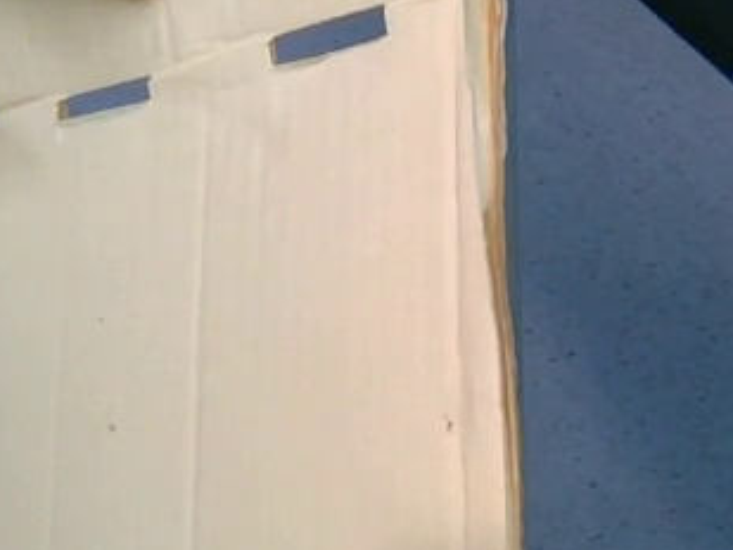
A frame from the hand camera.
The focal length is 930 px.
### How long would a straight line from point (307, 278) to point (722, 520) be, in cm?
37.2

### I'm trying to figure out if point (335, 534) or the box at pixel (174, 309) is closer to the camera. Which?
point (335, 534)

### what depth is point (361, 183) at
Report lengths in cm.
13.1

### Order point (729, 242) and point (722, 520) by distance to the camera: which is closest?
point (722, 520)

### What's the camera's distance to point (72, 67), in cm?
16.2

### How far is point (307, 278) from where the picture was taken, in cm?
13.3

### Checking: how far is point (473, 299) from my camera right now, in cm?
12.0

